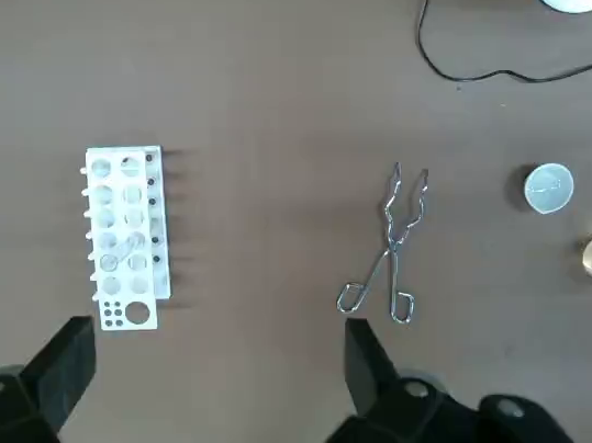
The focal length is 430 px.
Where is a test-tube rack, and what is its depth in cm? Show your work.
Location: (125, 237)
Opposite edges: (120, 147), (133, 329)
Size in the image = √((133 - 120)² + (329 - 147)²) = 182 px
Actual size ≈ 22.3 cm
Depth = focal length × actual size / size in the image = 430 × 22.3 / 182 = 52.7 cm
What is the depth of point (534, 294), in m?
0.617
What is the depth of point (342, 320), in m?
0.626
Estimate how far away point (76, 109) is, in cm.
57.9
